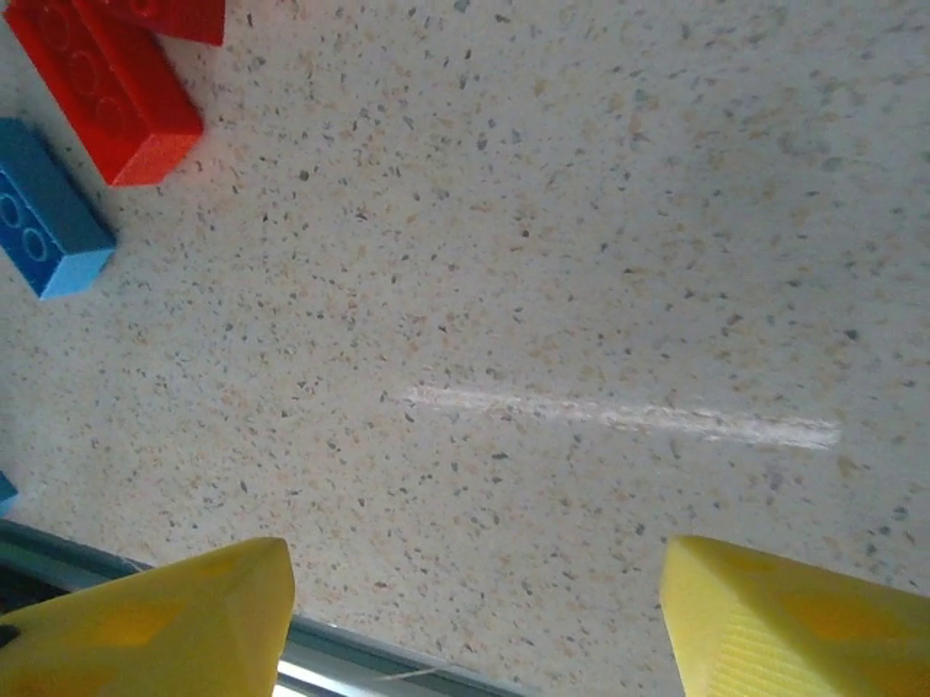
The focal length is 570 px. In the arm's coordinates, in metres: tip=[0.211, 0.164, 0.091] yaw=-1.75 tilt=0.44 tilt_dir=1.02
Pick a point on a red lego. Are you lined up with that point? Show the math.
Red lego: at (108, 73)
Spot straight below the gripper: (590, 393)
Gap right in the image ≈ -0.148 m
Gap up in the image ≈ 0.094 m
Image right, in the arm's axes = (cos(yaw), sin(yaw)) = (cos(-1.75), sin(-1.75)) = (-0.178, -0.984)
Image up, in the arm's axes = (-sin(yaw), cos(yaw)) = (0.984, -0.178)
Move = gap right × image right + gap up × image up = -0.148 × (-0.178, -0.984) + 0.094 × (0.984, -0.178) = (0.119, 0.129) m
New position = tip + move = (0.211, 0.164) + (0.119, 0.129) = (0.330, 0.293) m
Distance to move = √(0.119² + 0.129²) = 0.176 m
Lined up (within 0.02 m)? 0.176 ≥ 0.02, so no
